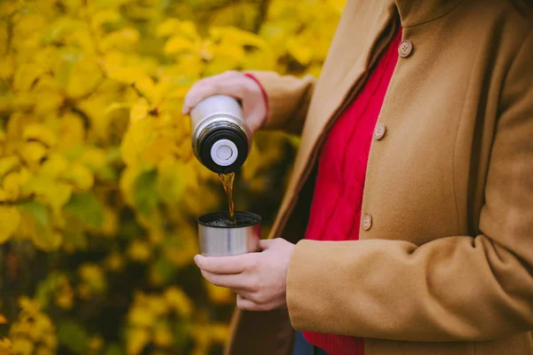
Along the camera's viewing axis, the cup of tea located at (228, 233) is 0.889 m out.
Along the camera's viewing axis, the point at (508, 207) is 0.812 m out.
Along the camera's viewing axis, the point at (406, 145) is 0.872 m out.
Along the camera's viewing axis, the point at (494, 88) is 0.822 m out.
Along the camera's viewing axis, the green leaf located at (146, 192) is 1.173 m out.
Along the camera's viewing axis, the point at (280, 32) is 1.235 m out.
